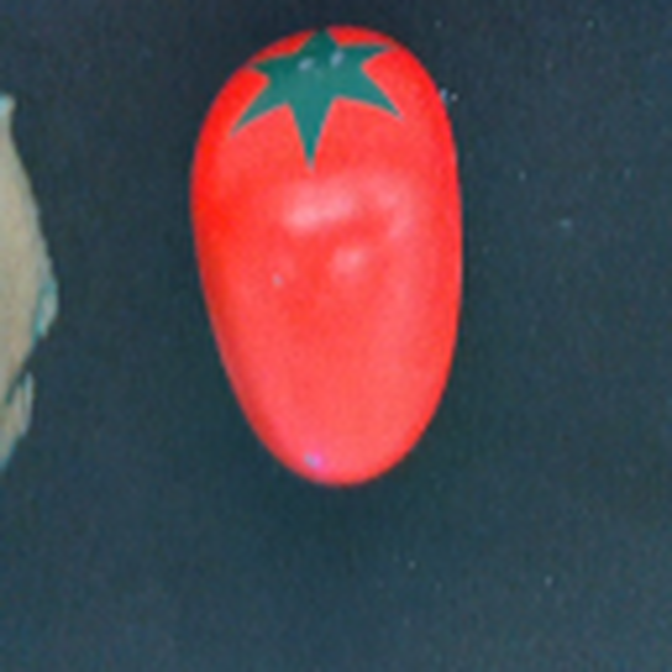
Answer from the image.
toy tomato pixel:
[328, 249]
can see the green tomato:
no
